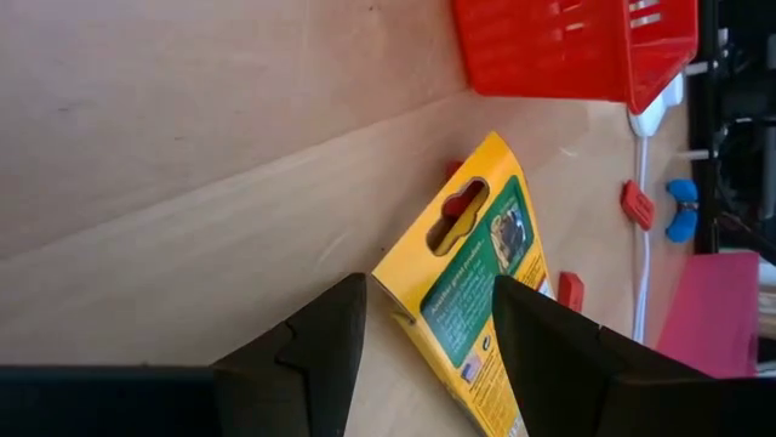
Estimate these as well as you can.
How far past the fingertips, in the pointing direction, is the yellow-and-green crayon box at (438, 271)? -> about 1.2 cm
